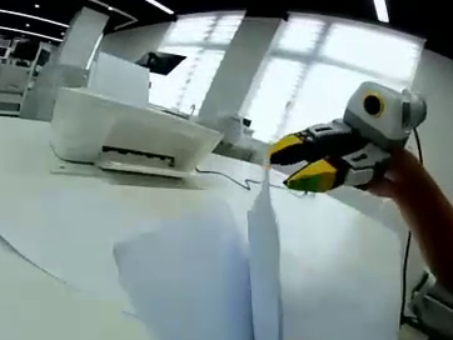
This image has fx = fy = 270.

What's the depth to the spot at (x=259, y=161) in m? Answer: 2.93 m
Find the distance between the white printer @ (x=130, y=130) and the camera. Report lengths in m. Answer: 0.57 m
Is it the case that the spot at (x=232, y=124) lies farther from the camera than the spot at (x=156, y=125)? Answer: yes
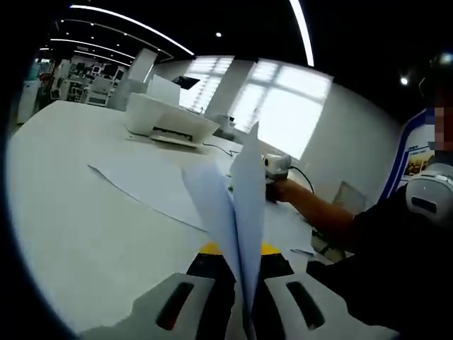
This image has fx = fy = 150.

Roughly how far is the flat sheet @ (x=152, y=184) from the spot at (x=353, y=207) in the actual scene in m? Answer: 1.91 m
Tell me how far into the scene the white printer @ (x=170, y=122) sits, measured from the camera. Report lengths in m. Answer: 0.55 m
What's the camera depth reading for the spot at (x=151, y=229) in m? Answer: 0.16 m
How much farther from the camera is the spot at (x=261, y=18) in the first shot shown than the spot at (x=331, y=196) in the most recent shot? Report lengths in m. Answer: 1.10 m
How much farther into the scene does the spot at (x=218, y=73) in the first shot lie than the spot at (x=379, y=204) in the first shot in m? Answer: 1.34 m
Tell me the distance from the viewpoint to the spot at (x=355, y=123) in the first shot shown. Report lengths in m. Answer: 0.28 m
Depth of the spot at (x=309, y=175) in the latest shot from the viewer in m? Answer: 2.26 m
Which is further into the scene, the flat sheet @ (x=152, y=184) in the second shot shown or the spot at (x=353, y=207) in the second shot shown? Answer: the spot at (x=353, y=207) in the second shot shown
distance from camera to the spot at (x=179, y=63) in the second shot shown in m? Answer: 3.98 m
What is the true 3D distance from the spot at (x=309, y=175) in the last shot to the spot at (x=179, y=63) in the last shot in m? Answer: 5.27 m
